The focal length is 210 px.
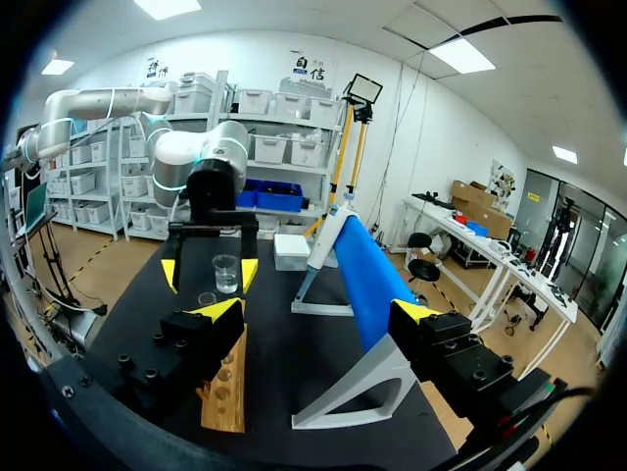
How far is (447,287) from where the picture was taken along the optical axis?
2040mm

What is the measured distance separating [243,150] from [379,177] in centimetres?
239.5

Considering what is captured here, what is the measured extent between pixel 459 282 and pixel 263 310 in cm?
216.9

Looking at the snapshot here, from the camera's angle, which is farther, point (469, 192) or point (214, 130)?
point (469, 192)

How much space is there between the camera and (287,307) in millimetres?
479

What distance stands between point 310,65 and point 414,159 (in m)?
1.841

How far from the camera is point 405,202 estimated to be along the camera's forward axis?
236.3 centimetres

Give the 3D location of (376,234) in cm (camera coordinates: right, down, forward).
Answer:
(82.5, 6.8, 281.5)

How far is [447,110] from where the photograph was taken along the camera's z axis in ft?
7.558

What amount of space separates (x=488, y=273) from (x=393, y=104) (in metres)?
2.916

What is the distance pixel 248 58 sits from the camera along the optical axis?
5.489 feet

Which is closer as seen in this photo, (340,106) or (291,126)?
(340,106)

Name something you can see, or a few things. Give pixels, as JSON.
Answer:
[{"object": "beaker", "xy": [226, 274]}]

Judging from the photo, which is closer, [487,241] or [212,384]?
[212,384]

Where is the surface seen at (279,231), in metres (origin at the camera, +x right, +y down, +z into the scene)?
(-0.400, 0.021, 2.159)

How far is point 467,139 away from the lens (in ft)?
8.322

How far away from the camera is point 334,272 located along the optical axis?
25.94 inches

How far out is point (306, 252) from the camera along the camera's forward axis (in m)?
0.625
